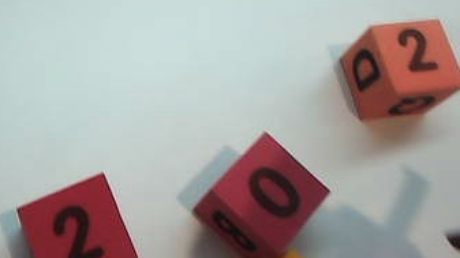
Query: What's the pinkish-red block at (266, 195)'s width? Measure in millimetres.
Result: 65 mm.
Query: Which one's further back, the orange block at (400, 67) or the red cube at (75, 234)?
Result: The orange block.
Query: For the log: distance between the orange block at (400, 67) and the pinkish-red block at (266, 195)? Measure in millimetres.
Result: 130 mm.
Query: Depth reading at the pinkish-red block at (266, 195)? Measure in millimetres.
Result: 351 mm.
